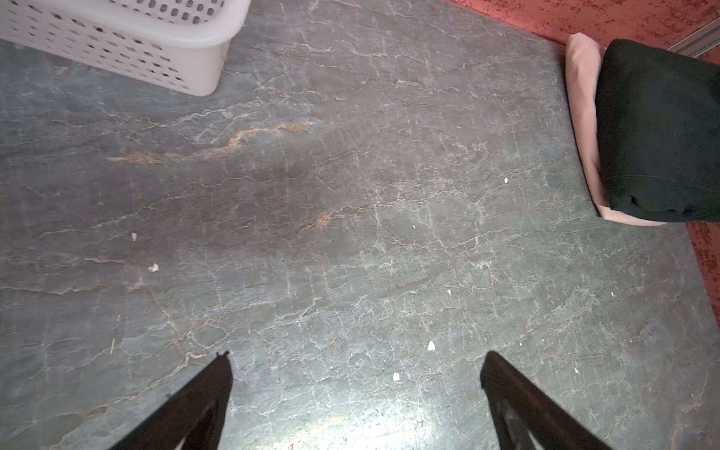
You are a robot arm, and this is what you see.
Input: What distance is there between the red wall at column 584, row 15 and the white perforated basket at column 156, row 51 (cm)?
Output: About 68.5 cm apart.
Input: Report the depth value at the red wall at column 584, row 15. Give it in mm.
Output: Somewhere near 473 mm.
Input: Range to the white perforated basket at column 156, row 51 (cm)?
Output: 17.7 cm, roughly.
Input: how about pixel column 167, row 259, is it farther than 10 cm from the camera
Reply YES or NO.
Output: YES.
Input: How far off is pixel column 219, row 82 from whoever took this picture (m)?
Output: It's roughly 0.258 m from the lens.
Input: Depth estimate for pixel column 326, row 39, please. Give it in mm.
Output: Around 314 mm.
